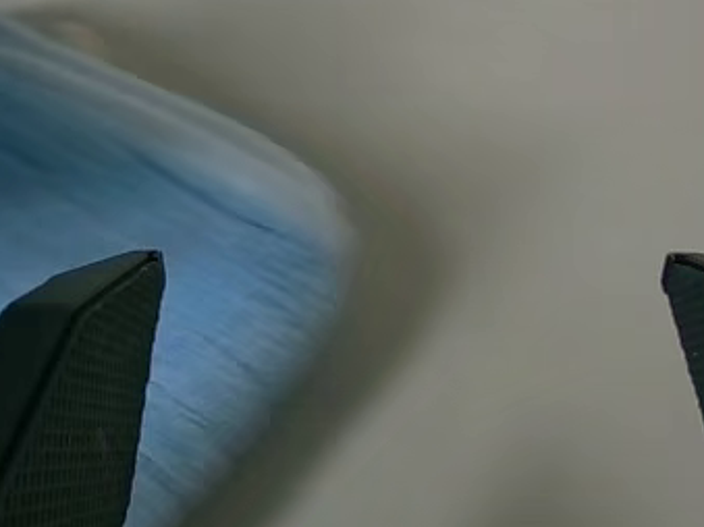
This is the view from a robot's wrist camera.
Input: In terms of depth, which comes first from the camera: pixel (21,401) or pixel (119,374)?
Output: pixel (21,401)
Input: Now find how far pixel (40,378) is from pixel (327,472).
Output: about 9.4 centimetres
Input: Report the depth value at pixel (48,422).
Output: about 6.7 centimetres
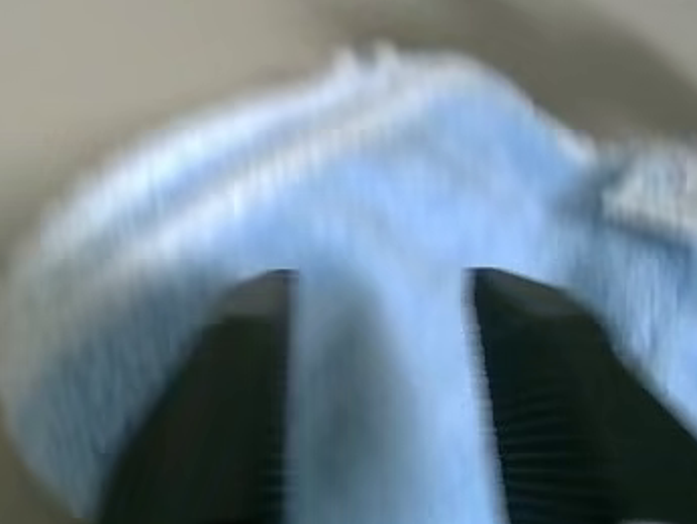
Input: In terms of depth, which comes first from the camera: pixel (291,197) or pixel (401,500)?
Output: pixel (401,500)
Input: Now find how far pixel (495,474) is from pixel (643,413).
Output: about 1.9 centimetres
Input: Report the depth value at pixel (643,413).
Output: about 7.3 centimetres
